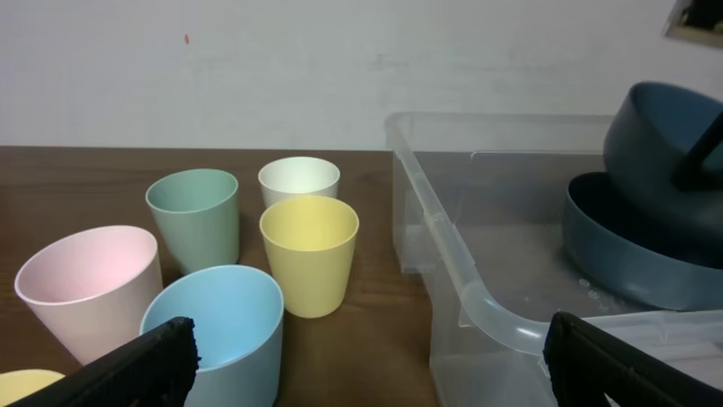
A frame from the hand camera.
### what depth is the point at 353,313 at
31.7 cm

### What distance is there between the point at 390,336 and the point at 353,313?
3.8 cm

### Now determine: the point at 92,35 or the point at 264,370, which is farther from the camera?
the point at 92,35

### quick check: the point at 571,299 or the point at 151,274 closer to cam?
the point at 151,274

### Compute the depth of the point at 52,262 in camera coordinates.
24.5 cm

### For this image, determine the depth of the point at 390,336.
29.9 cm

### Using depth, how far is the point at 52,262 from the point at 264,370?
16.7 cm

